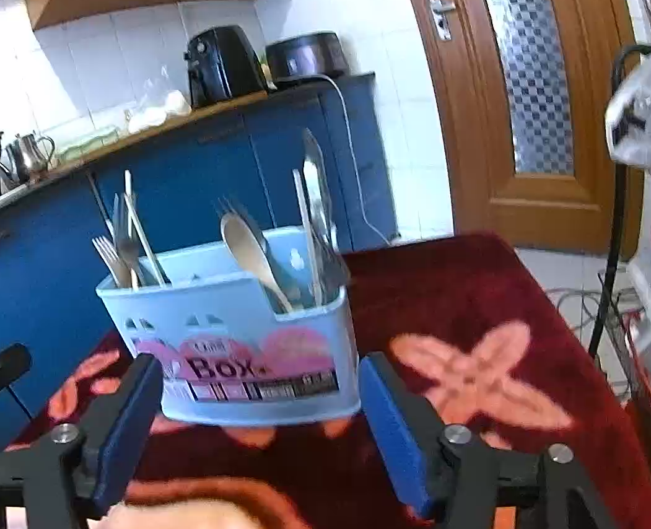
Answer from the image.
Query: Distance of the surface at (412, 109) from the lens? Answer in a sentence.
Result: The photo places the surface at (412, 109) at a depth of 148.7 centimeters.
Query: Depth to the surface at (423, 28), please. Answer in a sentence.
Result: The surface at (423, 28) appears at a camera distance of 123.8 centimeters.
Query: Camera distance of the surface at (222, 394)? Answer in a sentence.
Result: The z-distance from the camera to the surface at (222, 394) is 28.8 centimeters.
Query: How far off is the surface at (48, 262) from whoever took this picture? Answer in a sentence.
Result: The surface at (48, 262) has a depth from the camera of 61.1 centimeters.
